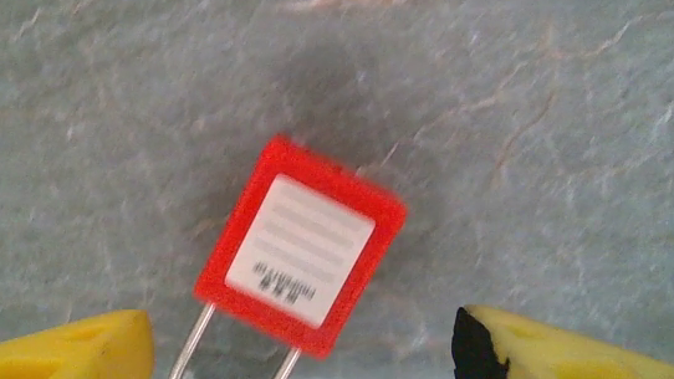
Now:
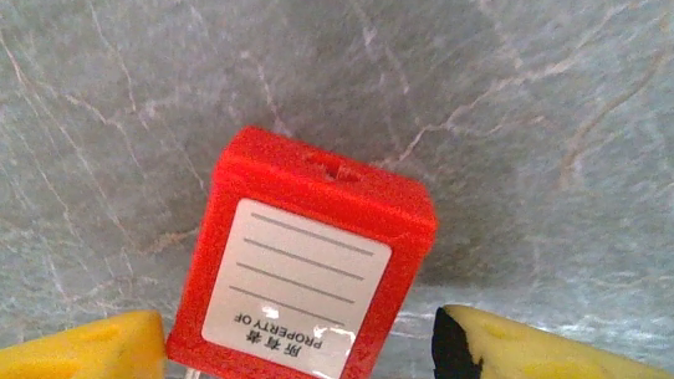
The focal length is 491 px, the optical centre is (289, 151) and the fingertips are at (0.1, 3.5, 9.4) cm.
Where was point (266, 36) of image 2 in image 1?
[290, 73]
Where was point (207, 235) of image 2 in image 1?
[247, 201]
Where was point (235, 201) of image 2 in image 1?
[272, 177]
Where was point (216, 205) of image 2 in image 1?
[258, 178]
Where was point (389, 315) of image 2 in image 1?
[366, 275]
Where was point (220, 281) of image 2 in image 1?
[249, 237]
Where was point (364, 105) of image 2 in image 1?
[357, 124]
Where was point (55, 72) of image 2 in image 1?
[130, 94]
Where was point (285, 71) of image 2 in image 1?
[302, 98]
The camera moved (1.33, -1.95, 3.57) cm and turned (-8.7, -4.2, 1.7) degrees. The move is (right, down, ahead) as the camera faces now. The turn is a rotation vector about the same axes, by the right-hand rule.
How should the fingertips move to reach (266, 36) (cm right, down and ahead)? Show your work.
Match in image 1: (290, 73)
Lens distortion: small
Without the rotation = (290, 73) rotated by (8.7, 4.2, -1.7) degrees = (323, -7)
Parallax in x = 323 − 266 = 57 px
Pixels from centre = 323 − 289 = 34 px
Depth = (focal length × move right − pixels from centre × move ahead) / parallax = (491 × 1.33 − 34 × 3.57) / 57 = (653.03 − 121.38) / 57 = 531.65 / 57 = 9.3 cm
Right of the camera = (x − centre x) × depth / focal length = (266 − 289) × 9.3 / 491 = -0.4 cm
Down from the camera = (y − centre y) × depth / focal length = (36 − 151) × 9.3 / 491 = -2.2 cm
Offset = (right, down, depth) − fingertips = (-0.4, -2.2, 9.3) − (0.1, 3.5, 9.4) = (-0.5, -5.7, -0.1) cm
Is that point where the fingertips would close? no
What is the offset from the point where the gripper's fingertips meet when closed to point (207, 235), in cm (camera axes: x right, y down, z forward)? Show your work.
Match in image 1: (247, 201)
Lens distortion: small
Without the rotation = (247, 201) rotated by (8.7, 4.2, -1.7) degrees = (284, 127)
Parallax in y = 127 − 235 = -108 px
Pixels from centre = 127 − 151 = -24 px
Depth = (focal length × move down − pixels from centre × move ahead) / parallax = (491 × (-1.95) − (-24) × 3.57) / (-108) = (-957.45 − (-85.68)) / (-108) = -871.77 / (-108) = 8.1 cm
Right of the camera = (x − centre x) × depth / focal length = (207 − 289) × 8.1 / 491 = -1.4 cm
Down from the camera = (y − centre y) × depth / focal length = (235 − 151) × 8.1 / 491 = 1.4 cm
Offset = (right, down, depth) − fingertips = (-1.4, 1.4, 8.1) − (0.1, 3.5, 9.4) = (-1.5, -2.1, -1.3) cm
Is that point where the fingertips would close? no
